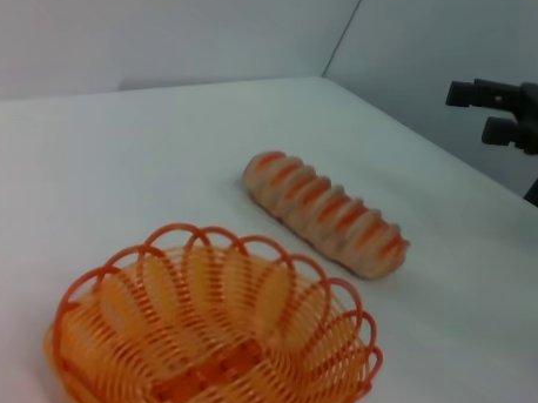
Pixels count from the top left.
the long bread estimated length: 0.139 m.
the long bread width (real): 0.052 m.
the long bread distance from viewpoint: 0.527 m.
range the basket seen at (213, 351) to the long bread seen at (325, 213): 0.183 m.
